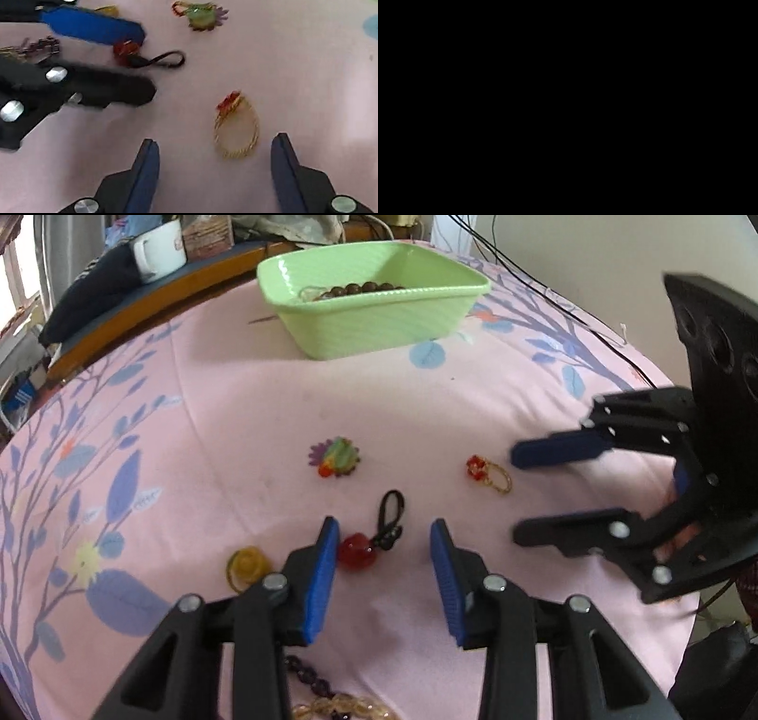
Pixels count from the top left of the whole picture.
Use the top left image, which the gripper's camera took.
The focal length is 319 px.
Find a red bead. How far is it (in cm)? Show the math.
Location: (236, 127)
Endpoints: (214, 124), (259, 124)
Apparent size = 259 - 214 = 45 px
Physical size ≈ 2.0 cm
Depth = focal length × physical size / apparent size = 319 × 2.0 / 45 = 14.2 cm
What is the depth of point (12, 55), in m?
0.21
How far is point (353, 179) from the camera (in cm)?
11.2
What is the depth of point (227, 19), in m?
0.19
